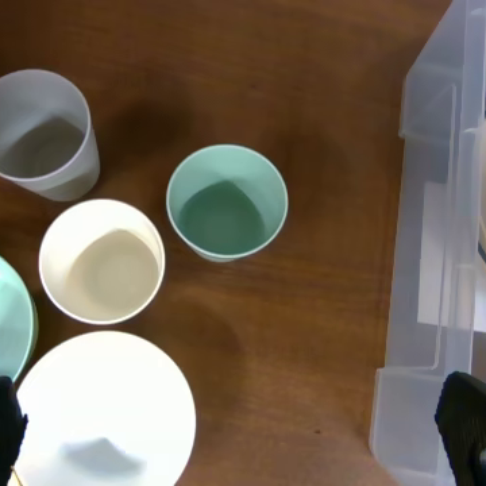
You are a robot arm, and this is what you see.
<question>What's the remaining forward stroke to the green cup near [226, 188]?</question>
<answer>10.4 in more.</answer>
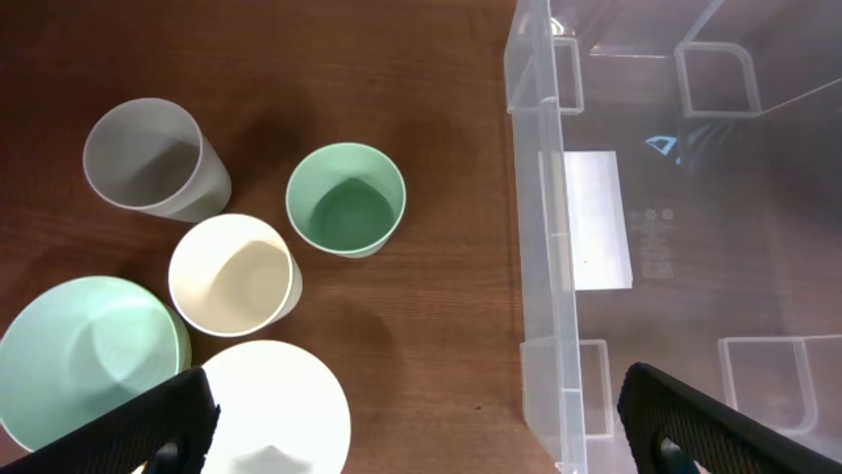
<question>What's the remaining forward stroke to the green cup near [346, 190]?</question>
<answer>10.5 in more.</answer>
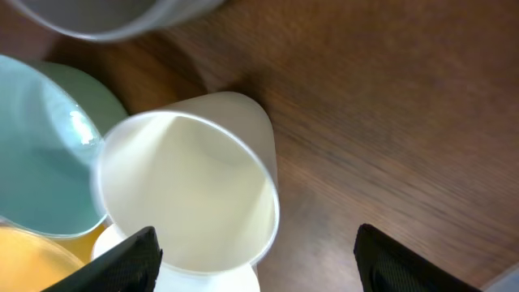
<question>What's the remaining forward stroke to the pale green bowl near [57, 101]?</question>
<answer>4.4 in more.</answer>
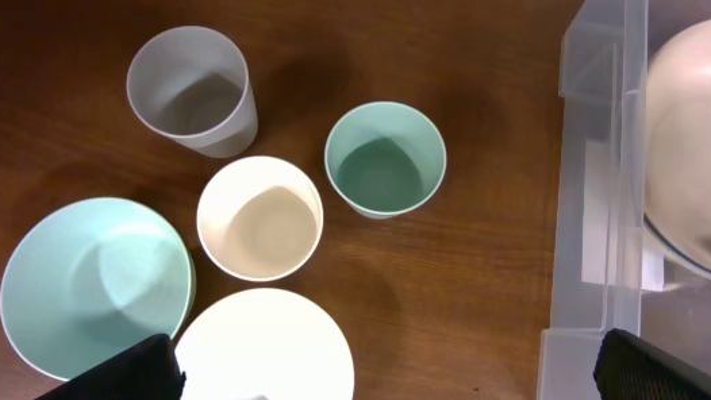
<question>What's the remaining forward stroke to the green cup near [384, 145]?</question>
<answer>10.5 in more.</answer>
